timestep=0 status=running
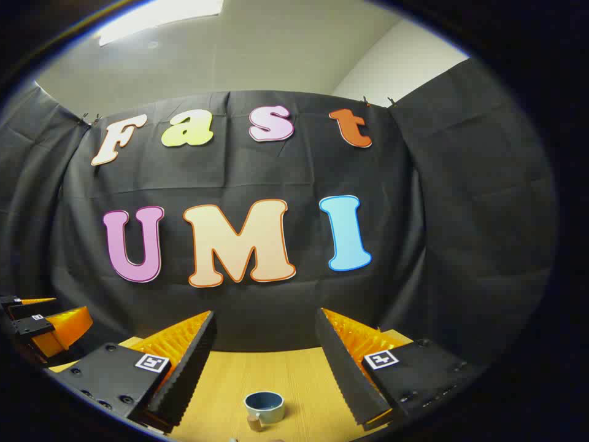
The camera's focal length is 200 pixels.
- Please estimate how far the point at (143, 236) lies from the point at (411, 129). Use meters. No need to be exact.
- ~1.26 metres
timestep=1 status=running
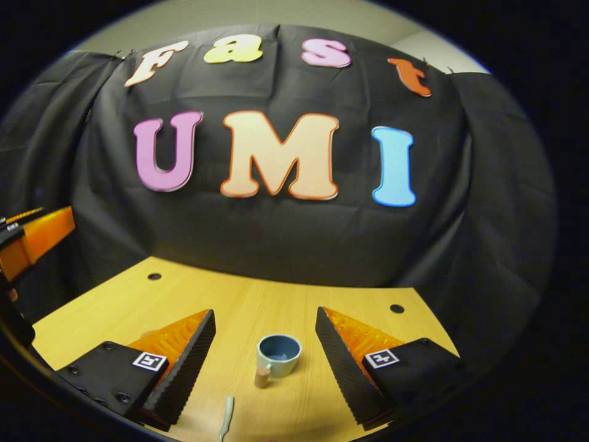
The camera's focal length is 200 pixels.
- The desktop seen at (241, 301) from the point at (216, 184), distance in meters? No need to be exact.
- ~0.41 metres
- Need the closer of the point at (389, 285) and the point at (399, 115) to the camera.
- the point at (399, 115)
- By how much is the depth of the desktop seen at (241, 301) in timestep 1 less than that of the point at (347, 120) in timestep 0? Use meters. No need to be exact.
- 0.26 metres
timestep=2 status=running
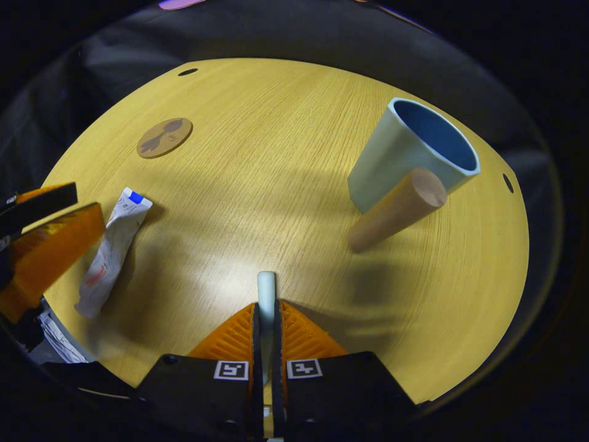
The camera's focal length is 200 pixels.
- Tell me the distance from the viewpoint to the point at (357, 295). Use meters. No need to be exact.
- ~0.15 metres
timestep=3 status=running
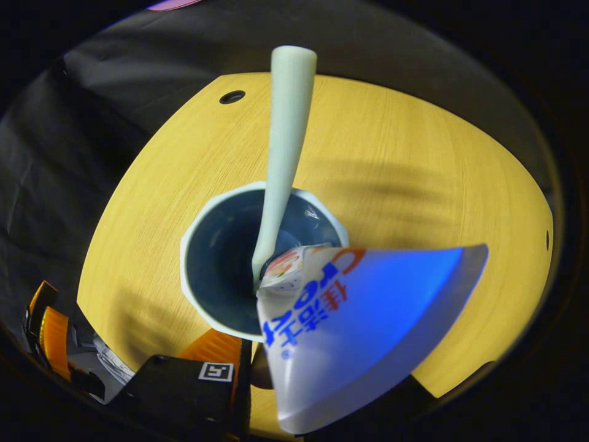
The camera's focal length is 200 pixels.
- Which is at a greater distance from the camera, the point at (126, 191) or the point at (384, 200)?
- the point at (126, 191)
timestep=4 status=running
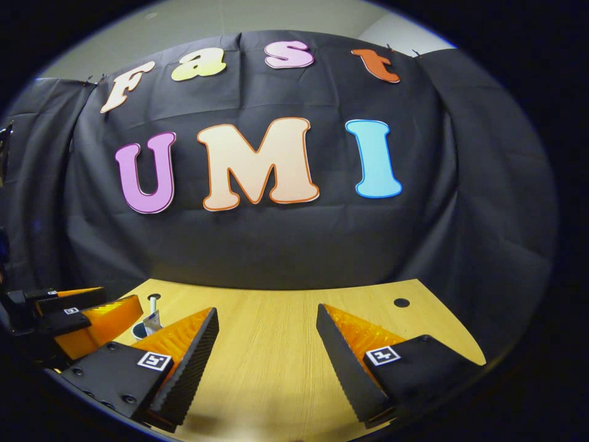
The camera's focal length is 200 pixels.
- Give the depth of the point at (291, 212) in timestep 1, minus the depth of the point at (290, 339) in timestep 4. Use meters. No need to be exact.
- 0.15 metres
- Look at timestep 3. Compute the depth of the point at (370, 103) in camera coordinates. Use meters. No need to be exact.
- ~0.26 metres
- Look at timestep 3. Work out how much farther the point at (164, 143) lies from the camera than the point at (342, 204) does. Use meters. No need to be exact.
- ~0.08 metres
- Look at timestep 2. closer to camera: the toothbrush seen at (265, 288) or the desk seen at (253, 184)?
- the toothbrush
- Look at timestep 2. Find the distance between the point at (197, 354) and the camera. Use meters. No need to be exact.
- ~0.06 metres
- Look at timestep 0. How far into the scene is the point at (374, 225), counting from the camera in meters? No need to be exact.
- ~0.68 metres
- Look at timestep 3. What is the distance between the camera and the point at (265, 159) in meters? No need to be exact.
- ~0.25 metres
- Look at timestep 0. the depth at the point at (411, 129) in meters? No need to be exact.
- ~0.73 metres
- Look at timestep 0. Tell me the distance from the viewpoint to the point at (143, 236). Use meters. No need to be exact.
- ~0.54 metres
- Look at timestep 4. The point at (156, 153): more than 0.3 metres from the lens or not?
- yep
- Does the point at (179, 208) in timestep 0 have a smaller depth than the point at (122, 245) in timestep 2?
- nope
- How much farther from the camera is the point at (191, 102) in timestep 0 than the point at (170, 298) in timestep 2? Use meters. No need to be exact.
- 0.50 metres
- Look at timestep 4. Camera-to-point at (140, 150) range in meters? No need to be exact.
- ~0.52 metres
